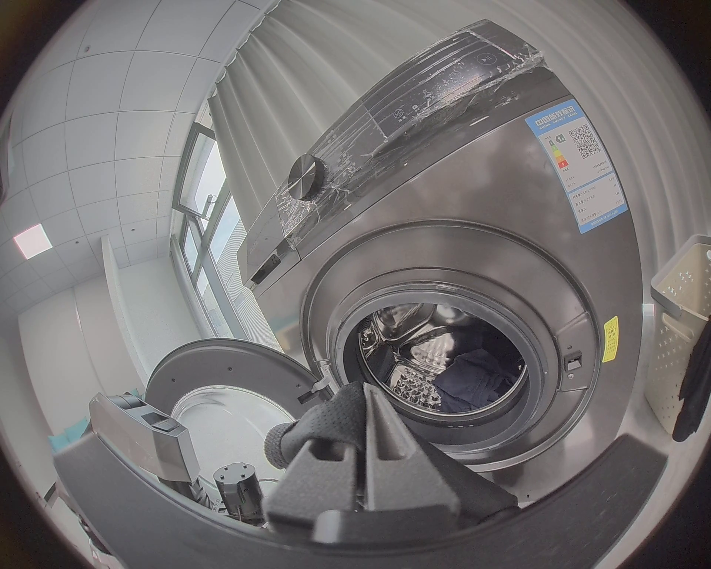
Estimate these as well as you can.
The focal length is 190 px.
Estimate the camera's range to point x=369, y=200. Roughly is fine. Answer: About 19 centimetres
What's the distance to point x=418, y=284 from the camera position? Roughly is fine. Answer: About 20 centimetres
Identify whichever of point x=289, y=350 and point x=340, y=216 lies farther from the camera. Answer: Point x=289, y=350
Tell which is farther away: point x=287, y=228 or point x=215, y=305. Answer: Point x=215, y=305
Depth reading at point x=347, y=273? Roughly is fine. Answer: About 26 centimetres
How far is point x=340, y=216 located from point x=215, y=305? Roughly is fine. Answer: About 301 centimetres
